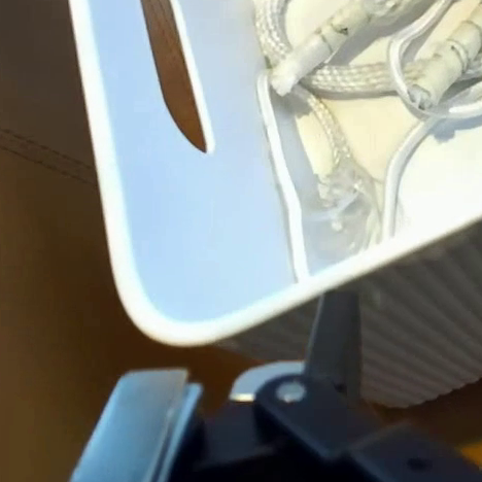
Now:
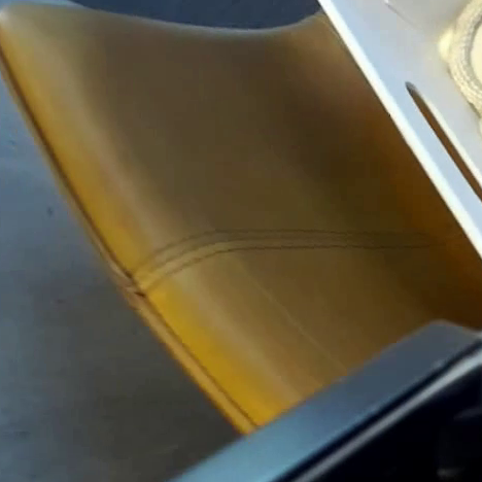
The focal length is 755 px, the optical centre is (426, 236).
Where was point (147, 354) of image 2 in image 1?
out of view
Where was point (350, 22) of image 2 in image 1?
out of view
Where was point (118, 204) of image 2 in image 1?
out of view
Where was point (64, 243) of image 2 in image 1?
out of view
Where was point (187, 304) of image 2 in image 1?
out of view
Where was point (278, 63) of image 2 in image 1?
out of view
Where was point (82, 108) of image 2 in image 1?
out of view
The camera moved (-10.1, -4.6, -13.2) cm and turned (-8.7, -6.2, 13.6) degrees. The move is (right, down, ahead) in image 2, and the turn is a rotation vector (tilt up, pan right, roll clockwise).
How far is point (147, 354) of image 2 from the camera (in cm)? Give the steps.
Same point in image 1: out of view, so can't triangulate
Estimated depth ≈ 51.1 cm
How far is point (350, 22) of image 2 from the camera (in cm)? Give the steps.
Same point in image 1: out of view, so can't triangulate
Estimated depth ≈ 40.3 cm
